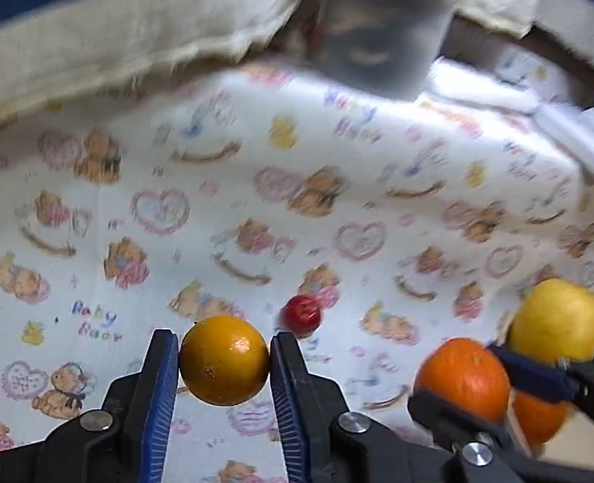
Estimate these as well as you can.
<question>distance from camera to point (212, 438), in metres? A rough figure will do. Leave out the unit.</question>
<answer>0.20</answer>
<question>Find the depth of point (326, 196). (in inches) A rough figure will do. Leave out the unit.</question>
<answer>10</answer>
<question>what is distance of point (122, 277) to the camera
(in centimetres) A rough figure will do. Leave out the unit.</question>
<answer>26</answer>
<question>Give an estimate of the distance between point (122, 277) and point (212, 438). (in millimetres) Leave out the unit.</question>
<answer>122</answer>
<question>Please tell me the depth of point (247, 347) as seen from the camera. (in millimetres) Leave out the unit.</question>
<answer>121</answer>
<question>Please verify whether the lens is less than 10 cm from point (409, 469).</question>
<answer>yes</answer>
